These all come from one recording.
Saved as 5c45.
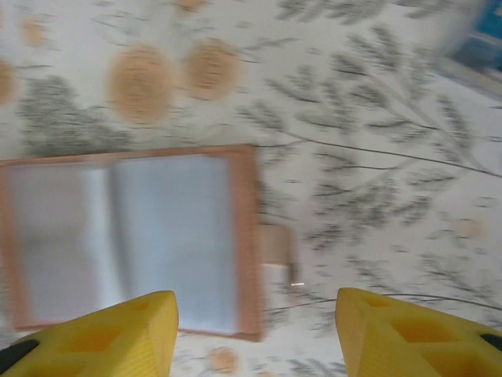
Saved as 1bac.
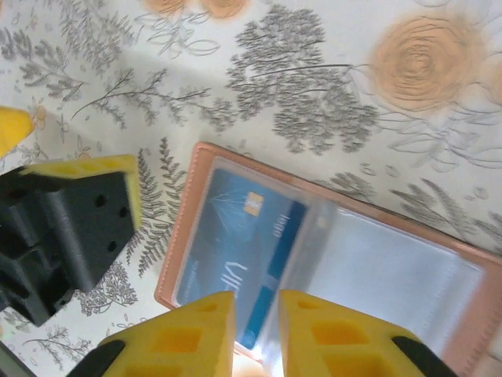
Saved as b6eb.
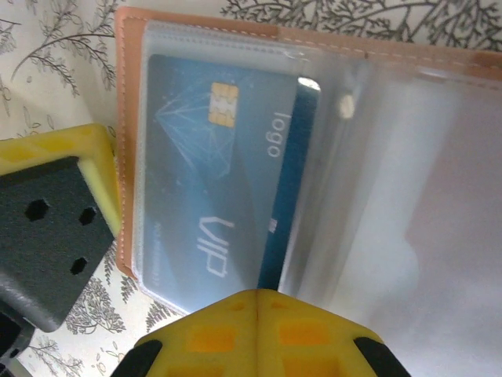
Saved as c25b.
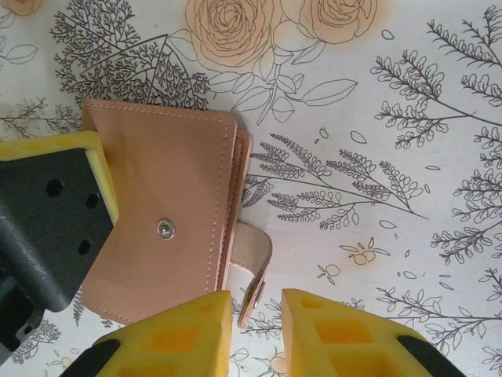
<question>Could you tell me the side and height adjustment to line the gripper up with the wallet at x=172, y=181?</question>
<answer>left 0.034 meters, up 0.020 meters</answer>
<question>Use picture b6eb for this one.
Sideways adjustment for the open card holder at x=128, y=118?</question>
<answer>left 0.048 meters</answer>
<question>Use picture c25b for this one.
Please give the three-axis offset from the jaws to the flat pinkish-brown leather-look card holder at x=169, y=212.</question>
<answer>left 0.037 meters, up 0.007 meters, forward 0.045 meters</answer>
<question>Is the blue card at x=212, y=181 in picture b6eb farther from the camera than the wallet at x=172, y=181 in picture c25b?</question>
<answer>no</answer>
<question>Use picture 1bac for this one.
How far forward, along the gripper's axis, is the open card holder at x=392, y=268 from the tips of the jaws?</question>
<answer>approximately 0.041 meters</answer>
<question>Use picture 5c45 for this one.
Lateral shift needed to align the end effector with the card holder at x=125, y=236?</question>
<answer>left 0.077 meters</answer>
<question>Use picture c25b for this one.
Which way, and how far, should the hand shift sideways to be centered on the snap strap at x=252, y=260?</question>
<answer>left 0.001 meters</answer>
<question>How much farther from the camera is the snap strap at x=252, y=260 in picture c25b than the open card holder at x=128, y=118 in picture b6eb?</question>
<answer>0.026 meters</answer>
